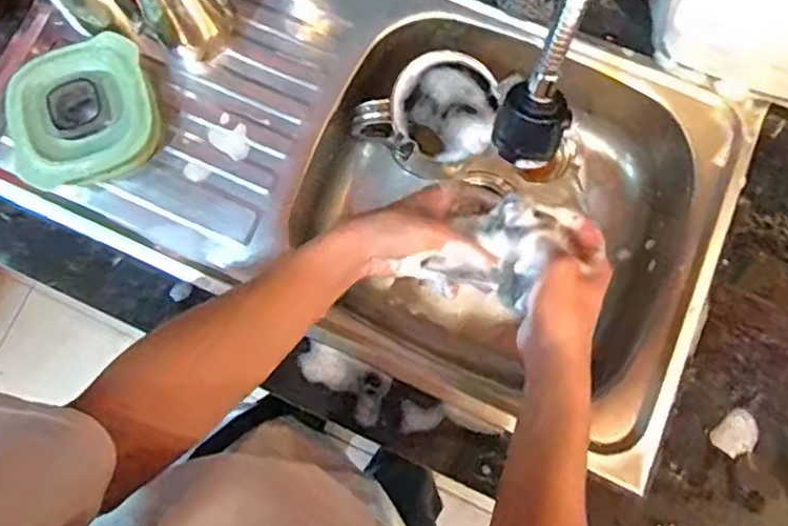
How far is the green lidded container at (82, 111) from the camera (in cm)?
65.3
